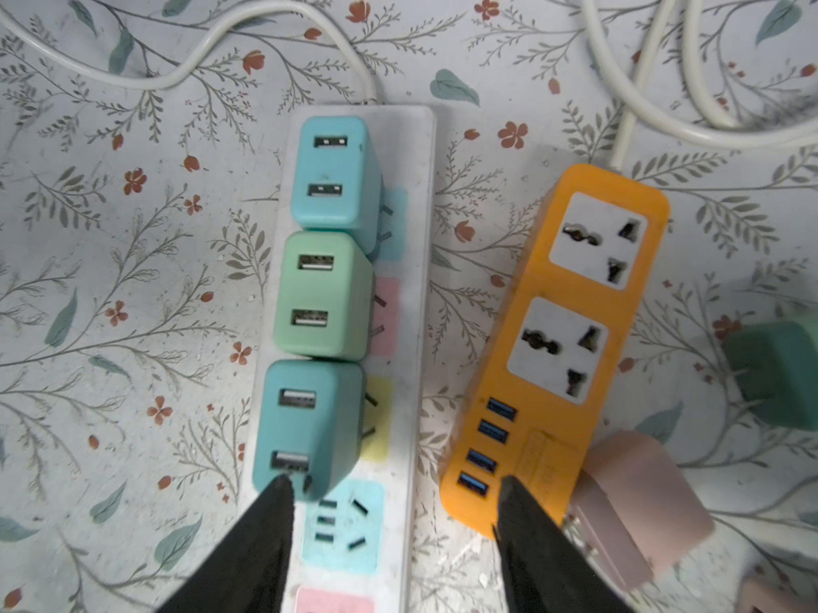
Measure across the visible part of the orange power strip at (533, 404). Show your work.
Actual size: about 15.8 cm
Endpoints: (486, 536), (615, 174)
Size in the image = sqrt((615 - 486)^2 + (536 - 174)^2) = 384 px
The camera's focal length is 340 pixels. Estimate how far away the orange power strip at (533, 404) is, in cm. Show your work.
Distance from the camera = focal length * actual size / size in the image = 340 * 15.8 / 384 = 14.0 cm
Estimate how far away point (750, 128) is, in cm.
18.4
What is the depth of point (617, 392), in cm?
17.2
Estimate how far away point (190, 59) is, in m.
0.224
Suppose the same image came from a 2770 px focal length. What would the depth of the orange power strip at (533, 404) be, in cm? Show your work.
Distance from the camera = focal length * actual size / size in the image = 2770 * 15.8 / 384 = 114.0 cm
